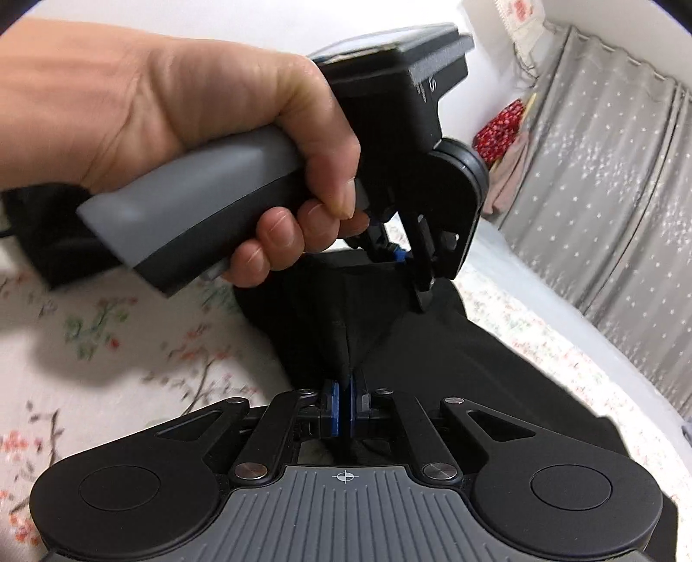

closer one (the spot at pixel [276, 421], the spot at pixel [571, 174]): The spot at pixel [276, 421]
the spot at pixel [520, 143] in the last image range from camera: 186 cm
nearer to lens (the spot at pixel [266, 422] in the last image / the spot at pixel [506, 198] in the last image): The spot at pixel [266, 422] in the last image
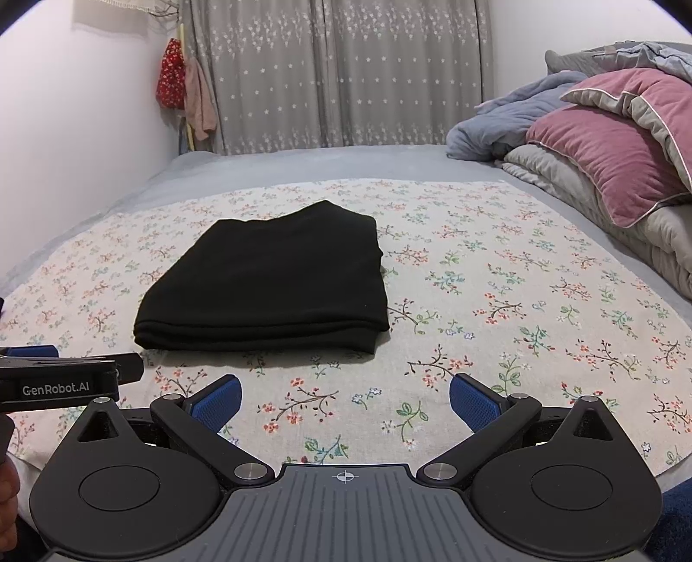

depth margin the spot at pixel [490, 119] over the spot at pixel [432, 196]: 27 cm
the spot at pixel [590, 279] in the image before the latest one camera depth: 172 cm
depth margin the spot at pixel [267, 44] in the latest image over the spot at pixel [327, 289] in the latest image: 146 cm
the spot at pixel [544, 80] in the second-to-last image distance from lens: 171 cm
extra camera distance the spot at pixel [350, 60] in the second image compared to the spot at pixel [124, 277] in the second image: 142 cm
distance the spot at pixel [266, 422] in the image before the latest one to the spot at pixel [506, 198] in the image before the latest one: 236 cm
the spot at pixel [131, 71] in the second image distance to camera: 140 cm
